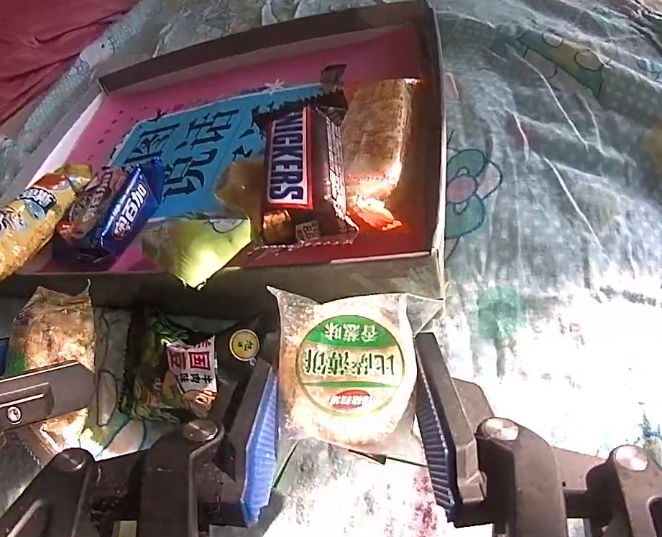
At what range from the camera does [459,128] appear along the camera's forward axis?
21.2 centimetres

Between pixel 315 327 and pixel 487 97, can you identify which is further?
pixel 487 97

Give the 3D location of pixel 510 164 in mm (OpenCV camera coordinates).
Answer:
(83, -48, 189)

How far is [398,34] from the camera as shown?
0.27 m

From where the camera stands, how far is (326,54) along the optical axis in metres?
0.29

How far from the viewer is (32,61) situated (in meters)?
0.53

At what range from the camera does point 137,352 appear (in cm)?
16.3

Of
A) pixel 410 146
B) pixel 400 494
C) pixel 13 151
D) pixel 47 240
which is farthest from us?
pixel 13 151

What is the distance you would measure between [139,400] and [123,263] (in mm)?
77

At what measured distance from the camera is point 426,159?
0.17 m

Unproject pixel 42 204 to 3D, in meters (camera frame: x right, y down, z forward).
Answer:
(-0.160, -0.032, 0.205)

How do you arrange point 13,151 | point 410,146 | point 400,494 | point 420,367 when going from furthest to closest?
point 13,151 → point 410,146 → point 400,494 → point 420,367

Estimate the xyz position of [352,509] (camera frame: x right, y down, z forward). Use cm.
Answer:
(0.6, 7.8, 12.7)

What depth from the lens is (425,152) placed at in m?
0.17

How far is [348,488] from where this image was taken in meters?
0.13

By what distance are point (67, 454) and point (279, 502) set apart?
0.287ft

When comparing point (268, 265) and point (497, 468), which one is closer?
point (497, 468)

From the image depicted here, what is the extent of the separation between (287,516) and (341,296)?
0.08 meters

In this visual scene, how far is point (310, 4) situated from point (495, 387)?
41.4 cm

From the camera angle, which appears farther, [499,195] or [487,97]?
[487,97]

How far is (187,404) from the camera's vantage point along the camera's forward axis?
0.495ft

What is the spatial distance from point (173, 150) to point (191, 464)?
24.2 cm

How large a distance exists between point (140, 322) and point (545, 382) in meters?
0.16
